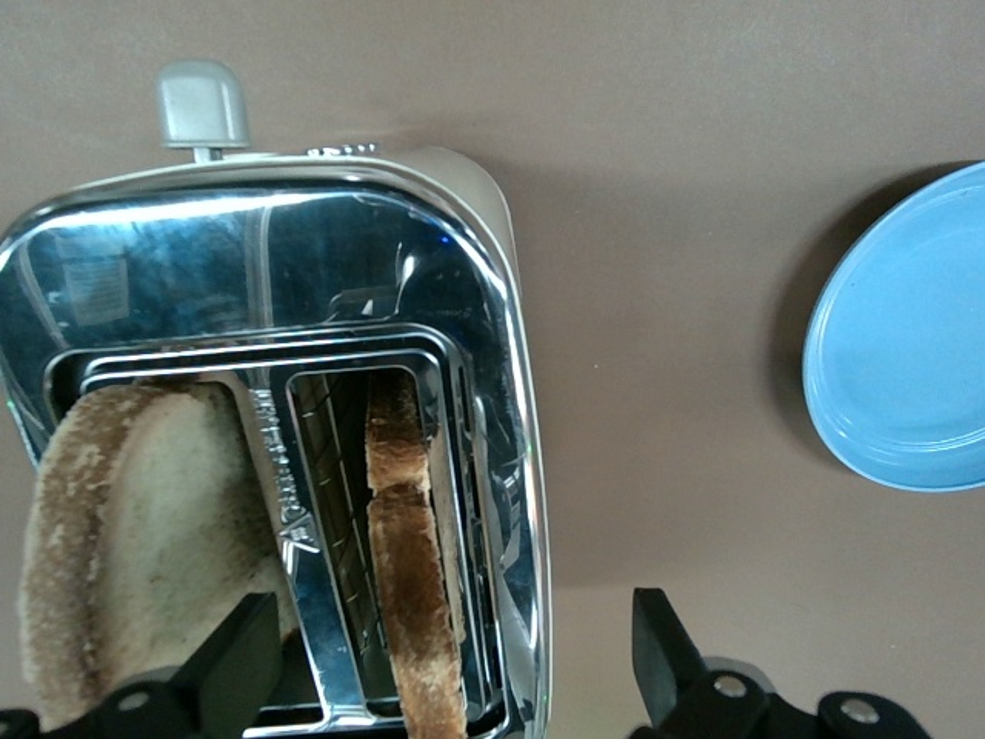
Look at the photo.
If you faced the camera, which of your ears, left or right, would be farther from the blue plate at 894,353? Right
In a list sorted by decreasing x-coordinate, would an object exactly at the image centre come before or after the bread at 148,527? Before
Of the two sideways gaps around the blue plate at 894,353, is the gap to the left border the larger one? Yes
